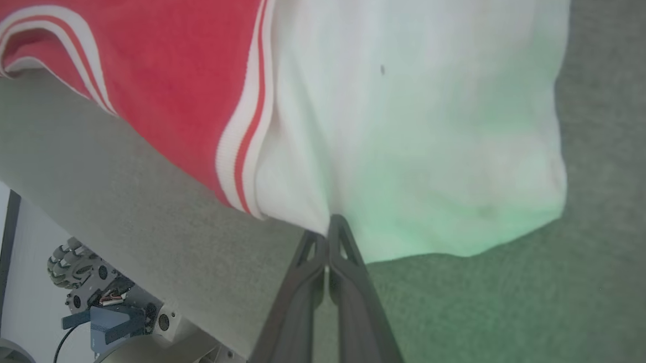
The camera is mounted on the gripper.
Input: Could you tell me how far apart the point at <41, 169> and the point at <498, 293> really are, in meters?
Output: 0.316 meters
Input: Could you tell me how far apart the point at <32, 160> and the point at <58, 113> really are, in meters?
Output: 0.059 meters
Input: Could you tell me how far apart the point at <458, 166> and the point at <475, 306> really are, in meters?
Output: 0.055 meters
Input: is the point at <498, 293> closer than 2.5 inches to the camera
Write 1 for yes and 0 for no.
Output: 0
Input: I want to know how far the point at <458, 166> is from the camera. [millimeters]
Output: 97 millimeters
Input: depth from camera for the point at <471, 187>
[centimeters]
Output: 9.6 centimeters
